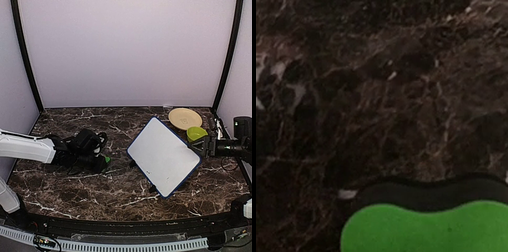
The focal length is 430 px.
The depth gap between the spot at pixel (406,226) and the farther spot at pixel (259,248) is 2.7 inches.
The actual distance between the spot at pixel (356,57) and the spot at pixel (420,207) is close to 3.5 inches.
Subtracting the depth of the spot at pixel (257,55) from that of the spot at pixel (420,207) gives -3.0 inches.
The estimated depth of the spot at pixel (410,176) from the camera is 6.1 inches.
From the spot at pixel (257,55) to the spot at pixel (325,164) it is 1.9 inches.
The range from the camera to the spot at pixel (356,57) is 6.3 inches.
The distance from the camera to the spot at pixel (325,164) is 6.1 inches.
